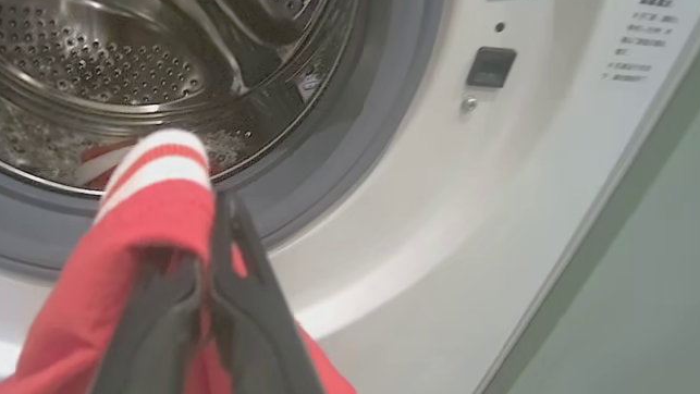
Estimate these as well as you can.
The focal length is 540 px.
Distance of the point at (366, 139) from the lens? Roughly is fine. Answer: 12 inches
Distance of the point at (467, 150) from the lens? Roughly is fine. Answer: 13 inches
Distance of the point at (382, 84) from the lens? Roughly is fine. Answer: 12 inches
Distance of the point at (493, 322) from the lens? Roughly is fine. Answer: 17 inches
